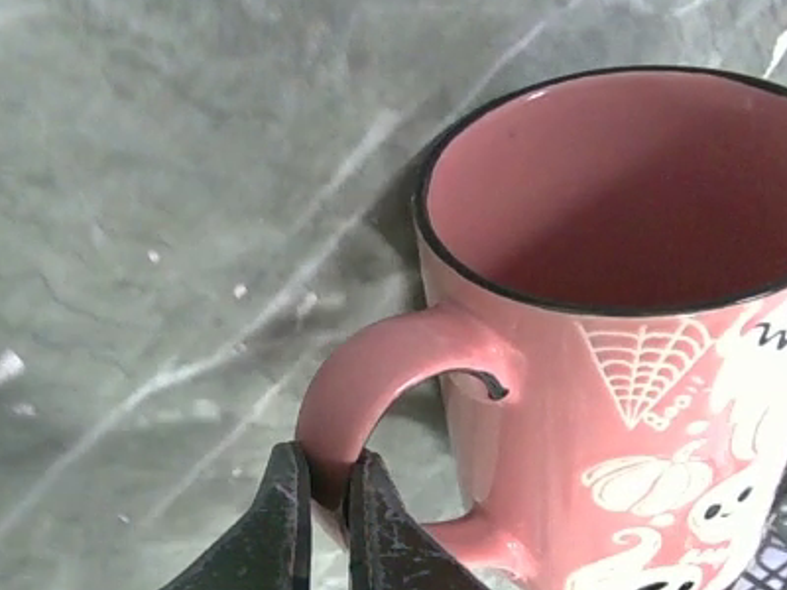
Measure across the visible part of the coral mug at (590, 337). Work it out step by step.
Real size ~ 12.4 cm
Endpoints: (490, 568), (706, 70)
Apparent size = sqrt((706 - 490)**2 + (568 - 70)**2) = 543 px
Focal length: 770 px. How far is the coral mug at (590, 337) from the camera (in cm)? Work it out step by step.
Distance = focal length * real size / apparent size = 770 * 12.4 / 543 = 17.6 cm
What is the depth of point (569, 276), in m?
0.195
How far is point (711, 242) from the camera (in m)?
0.176
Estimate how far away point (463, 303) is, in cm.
14.3
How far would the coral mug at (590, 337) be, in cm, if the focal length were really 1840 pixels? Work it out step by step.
Distance = focal length * real size / apparent size = 1840 * 12.4 / 543 = 42.0 cm
